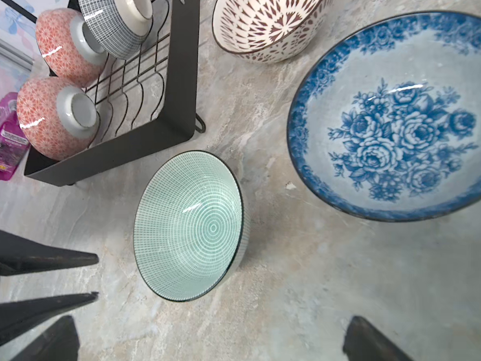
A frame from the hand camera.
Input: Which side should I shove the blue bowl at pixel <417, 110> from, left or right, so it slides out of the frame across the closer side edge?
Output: left
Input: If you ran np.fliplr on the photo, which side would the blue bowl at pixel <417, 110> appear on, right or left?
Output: left
